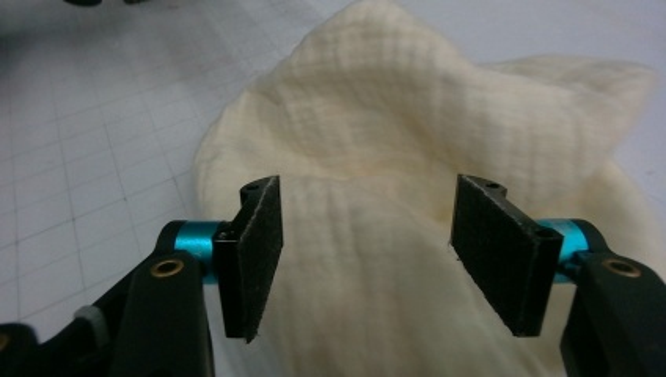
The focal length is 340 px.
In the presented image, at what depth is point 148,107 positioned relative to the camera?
0.680 feet

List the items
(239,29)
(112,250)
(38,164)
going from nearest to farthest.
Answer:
1. (112,250)
2. (38,164)
3. (239,29)

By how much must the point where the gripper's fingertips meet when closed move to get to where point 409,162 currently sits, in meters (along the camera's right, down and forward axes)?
(0.030, -0.019, 0.062)

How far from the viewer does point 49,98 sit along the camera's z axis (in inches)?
8.38

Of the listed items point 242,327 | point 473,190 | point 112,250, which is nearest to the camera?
point 242,327

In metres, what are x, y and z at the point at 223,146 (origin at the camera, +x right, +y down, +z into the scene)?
(-0.057, -0.022, 0.180)

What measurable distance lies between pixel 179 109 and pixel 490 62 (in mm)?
207

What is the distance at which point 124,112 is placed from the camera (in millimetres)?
205

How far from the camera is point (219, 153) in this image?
17.7cm

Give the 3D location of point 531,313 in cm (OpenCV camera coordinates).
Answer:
(4.0, 2.5, 6.9)

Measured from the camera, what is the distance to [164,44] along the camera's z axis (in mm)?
246

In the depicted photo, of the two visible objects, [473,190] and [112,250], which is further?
[112,250]

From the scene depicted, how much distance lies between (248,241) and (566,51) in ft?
0.893

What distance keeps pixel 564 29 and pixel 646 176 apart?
0.468ft

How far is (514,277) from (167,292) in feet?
0.223

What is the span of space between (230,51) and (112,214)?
0.457ft

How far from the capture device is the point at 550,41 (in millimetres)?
248

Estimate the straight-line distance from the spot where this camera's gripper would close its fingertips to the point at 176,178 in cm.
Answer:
11.0

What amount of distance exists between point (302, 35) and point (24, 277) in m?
0.215

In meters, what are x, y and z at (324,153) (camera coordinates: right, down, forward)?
(-0.004, -0.018, 0.180)

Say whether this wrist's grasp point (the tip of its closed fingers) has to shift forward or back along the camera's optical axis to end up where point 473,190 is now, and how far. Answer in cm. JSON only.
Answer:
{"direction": "back", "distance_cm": 2.2}

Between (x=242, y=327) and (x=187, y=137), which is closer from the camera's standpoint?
(x=242, y=327)

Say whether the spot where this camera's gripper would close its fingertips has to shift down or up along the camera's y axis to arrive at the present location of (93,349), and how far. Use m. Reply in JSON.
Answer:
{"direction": "down", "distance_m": 0.020}

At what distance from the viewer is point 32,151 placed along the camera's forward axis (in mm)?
187

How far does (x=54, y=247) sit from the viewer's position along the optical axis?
0.503 feet

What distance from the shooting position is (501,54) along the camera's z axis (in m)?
0.238

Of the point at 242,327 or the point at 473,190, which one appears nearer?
the point at 242,327
